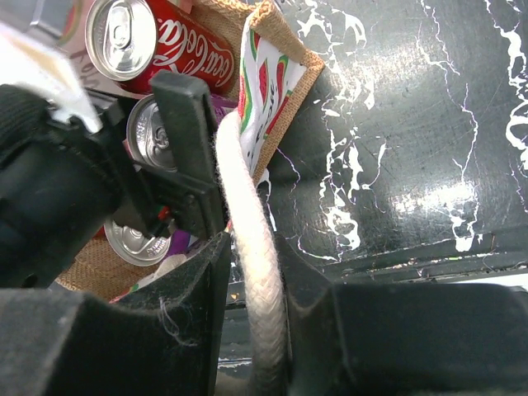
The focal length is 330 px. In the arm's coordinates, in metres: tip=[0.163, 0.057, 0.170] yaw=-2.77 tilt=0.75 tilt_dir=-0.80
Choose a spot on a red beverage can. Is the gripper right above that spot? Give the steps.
Red beverage can: at (138, 39)
Going straight down, the gripper lands at: (310, 186)
Offset right in the picture ≈ -0.087 m
Offset up in the picture ≈ 0.104 m
Picture right, in the arm's axes = (cos(yaw), sin(yaw)) = (cos(-2.77), sin(-2.77)) = (-0.932, -0.363)
Picture up, in the arm's axes = (-sin(yaw), cos(yaw)) = (0.363, -0.932)
Move = offset right × picture right + offset up × picture up = -0.087 × (-0.932, -0.363) + 0.104 × (0.363, -0.932) = (0.119, -0.065) m
Target = tip + move = (0.163, 0.057) + (0.119, -0.065) = (0.282, -0.008) m
Distance to move = √(0.119² + (-0.065)²) = 0.136 m
Lined up (within 0.02 m)? 0.136 ≥ 0.02, so no
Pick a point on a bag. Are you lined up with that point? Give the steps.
Bag: at (279, 69)
Going straight down, the gripper lands at: (310, 186)
Offset right in the picture ≈ -0.011 m
Offset up in the picture ≈ 0.090 m
Picture right, in the arm's axes = (cos(yaw), sin(yaw)) = (cos(-2.77), sin(-2.77)) = (-0.932, -0.363)
Picture up, in the arm's axes = (-sin(yaw), cos(yaw)) = (0.363, -0.932)
Move = offset right × picture right + offset up × picture up = -0.011 × (-0.932, -0.363) + 0.090 × (0.363, -0.932) = (0.043, -0.080) m
Target = tip + move = (0.163, 0.057) + (0.043, -0.080) = (0.206, -0.023) m
Distance to move = √(0.043² + (-0.080)²) = 0.091 m
Lined up (within 0.02 m)? 0.091 ≥ 0.02, so no
